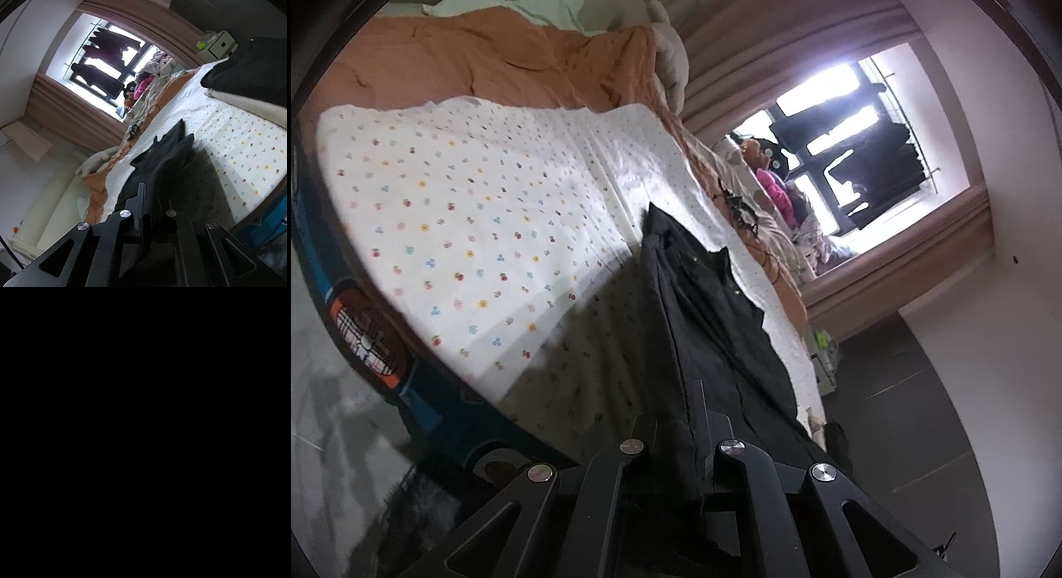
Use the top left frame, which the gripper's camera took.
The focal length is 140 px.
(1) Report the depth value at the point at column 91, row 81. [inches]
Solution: 77.9 inches
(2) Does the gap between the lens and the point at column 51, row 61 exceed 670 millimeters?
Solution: yes
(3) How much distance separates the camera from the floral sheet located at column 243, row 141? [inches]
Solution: 9.2 inches
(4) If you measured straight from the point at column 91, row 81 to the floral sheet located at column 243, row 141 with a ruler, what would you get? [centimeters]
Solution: 229.6 centimeters
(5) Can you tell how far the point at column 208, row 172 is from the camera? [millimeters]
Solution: 279 millimeters
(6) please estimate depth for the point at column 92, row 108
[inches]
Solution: 70.6 inches
